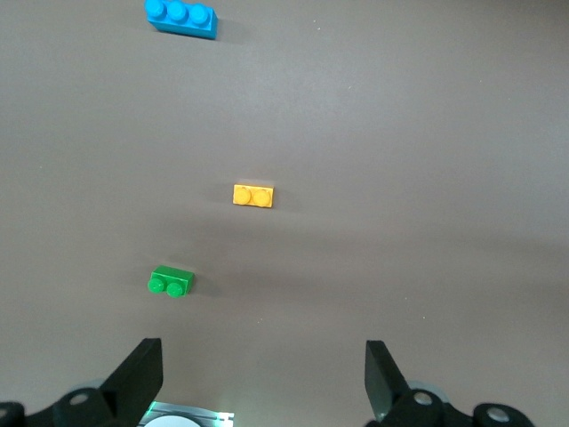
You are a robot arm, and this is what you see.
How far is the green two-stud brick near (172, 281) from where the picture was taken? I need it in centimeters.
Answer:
Around 57 centimeters
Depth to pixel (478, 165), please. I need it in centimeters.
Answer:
Around 58 centimeters
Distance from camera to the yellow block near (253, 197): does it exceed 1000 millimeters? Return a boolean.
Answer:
False
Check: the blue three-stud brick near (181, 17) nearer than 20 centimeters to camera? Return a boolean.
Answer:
False
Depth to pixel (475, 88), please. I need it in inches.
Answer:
Around 22 inches
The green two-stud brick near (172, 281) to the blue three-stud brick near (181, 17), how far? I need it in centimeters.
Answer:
Around 40 centimeters
